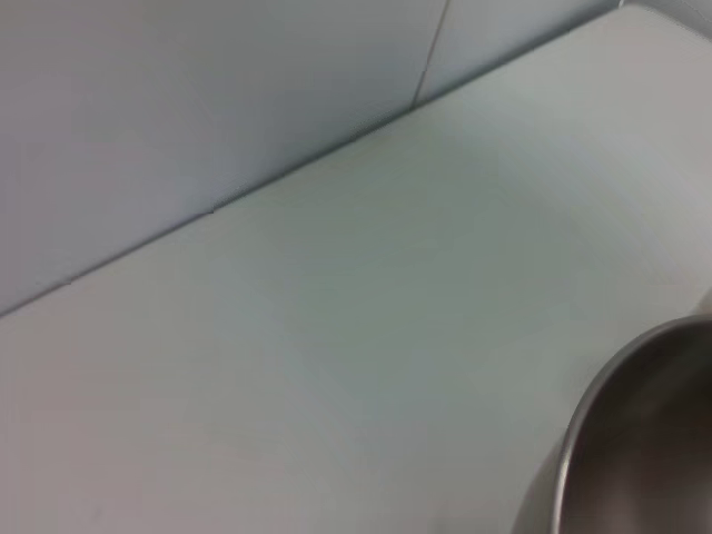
Find the depth of the spot at pixel <491, 446>. (in inches)
12.9 inches
How far from the camera would you say the spot at pixel <691, 204> is, in inches?
19.3 inches
closer one? the spot at pixel <35, 132> / the spot at pixel <248, 407>
the spot at pixel <35, 132>
Okay, the spot at pixel <686, 443> versus the spot at pixel <676, 138>: which one's closer to the camera?
the spot at pixel <686, 443>
Report the depth value at the spot at pixel <119, 110>. (in inches)
11.6 inches
Please compute the straight-line distance between the spot at pixel <691, 204> and the spot at pixel <676, 138>. (in inches)
3.2 inches
